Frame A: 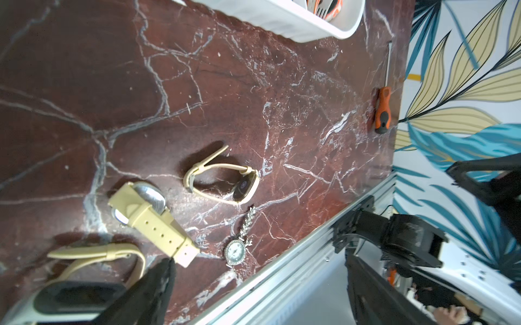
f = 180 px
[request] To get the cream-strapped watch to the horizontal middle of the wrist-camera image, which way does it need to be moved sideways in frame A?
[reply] right
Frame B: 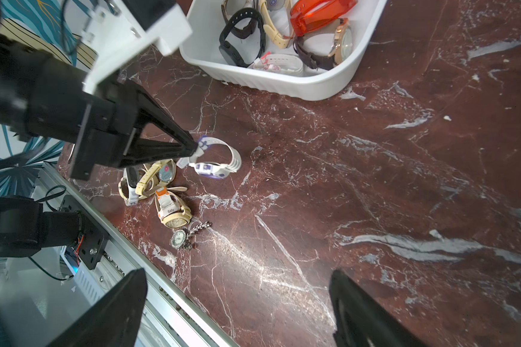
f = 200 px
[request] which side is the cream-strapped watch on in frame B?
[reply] left
